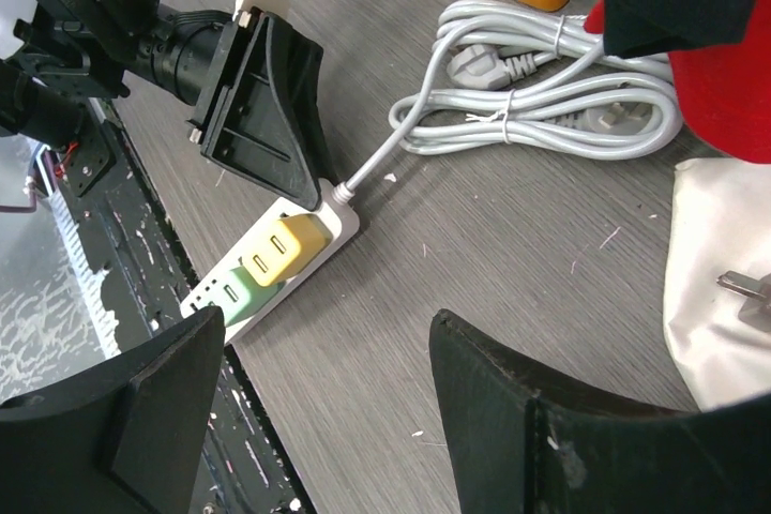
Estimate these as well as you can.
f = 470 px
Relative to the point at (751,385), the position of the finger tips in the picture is higher.
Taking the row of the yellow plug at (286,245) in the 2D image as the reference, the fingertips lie below it.
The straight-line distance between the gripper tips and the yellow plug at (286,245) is 138 mm.
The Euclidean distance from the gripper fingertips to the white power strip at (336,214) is 171 mm.
